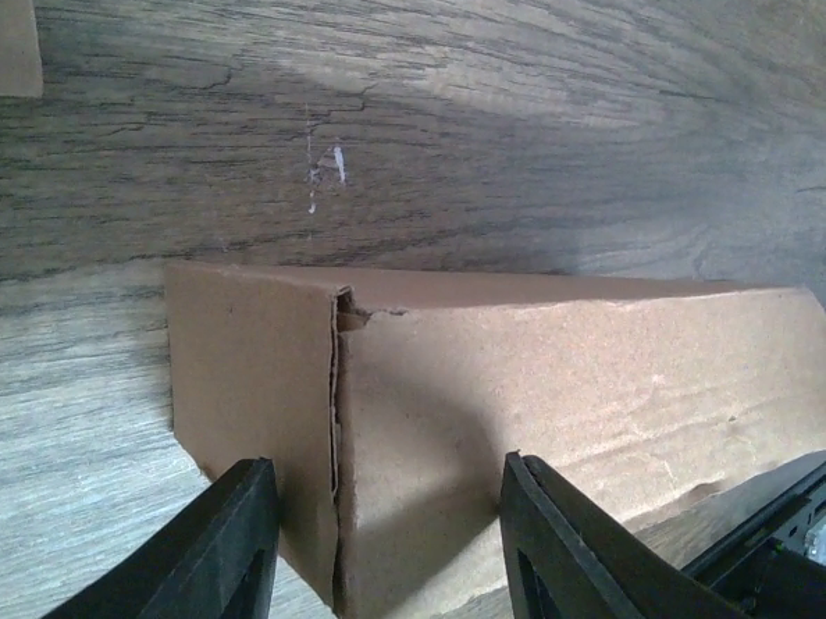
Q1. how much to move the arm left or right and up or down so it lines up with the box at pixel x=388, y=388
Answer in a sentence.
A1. 0.00 m to the left and 0.02 m up should do it.

